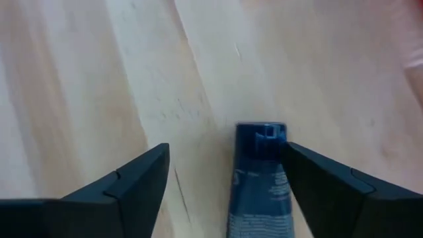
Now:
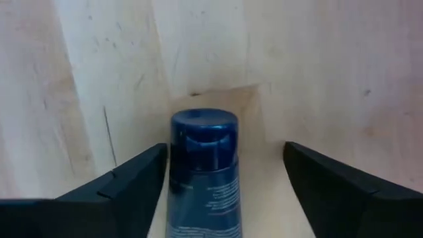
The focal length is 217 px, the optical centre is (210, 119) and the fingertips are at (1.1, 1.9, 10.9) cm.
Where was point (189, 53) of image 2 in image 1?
[234, 114]
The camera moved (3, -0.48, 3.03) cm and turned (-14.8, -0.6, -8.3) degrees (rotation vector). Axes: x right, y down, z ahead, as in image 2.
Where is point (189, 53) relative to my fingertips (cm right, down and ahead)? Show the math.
Same point in image 1: (234, 114)
Lens distortion: small
Without the rotation = (234, 114) rotated by (14.8, 0.6, 8.3) degrees = (242, 60)
Disparity in x = 242 - 189 = 53 px
Pixels from centre = 242 - 210 = 32 px
Depth = (focal length * move right - pixels from centre * move ahead) / disparity = (217 * 3 - 32 * 3.03) / 53 = (651 - 96.96) / 53 = 554.04 / 53 = 10.5 cm
Right of the camera = (x - centre x) * depth / focal length = (189 - 210) * 10.5 / 217 = -1.0 cm
Down from the camera = (y - centre y) * depth / focal length = (53 - 119) * 10.5 / 217 = -3.2 cm
From the fingertips = (right, down, depth) - fingertips = (-1.0, -3.2, 10.5) - (1.1, 1.9, 10.9) = (-2.1, -5.1, -0.4) cm
Between the fingers? no
